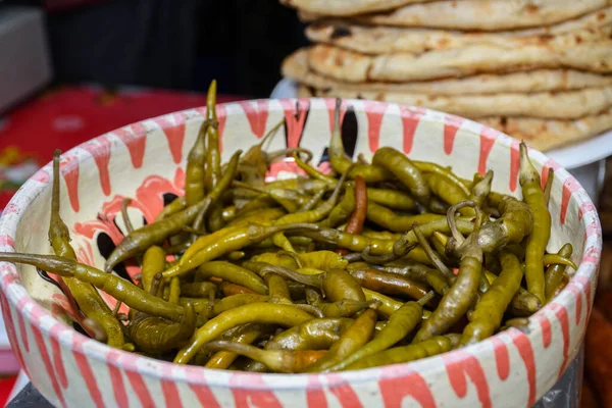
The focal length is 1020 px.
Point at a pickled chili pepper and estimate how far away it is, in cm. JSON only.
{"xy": [78, 285], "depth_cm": 51.3}
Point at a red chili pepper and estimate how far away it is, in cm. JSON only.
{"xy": [357, 211], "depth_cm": 57.3}
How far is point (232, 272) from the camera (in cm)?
53.8
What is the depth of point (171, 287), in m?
0.538
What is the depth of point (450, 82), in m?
0.722
